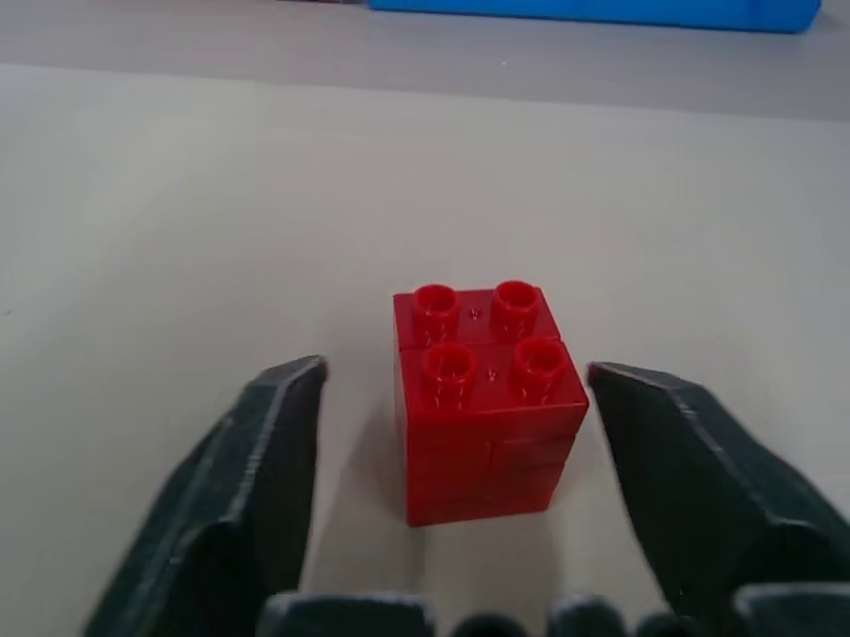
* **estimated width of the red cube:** 3 centimeters
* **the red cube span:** 5 centimeters
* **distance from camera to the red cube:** 9 centimeters
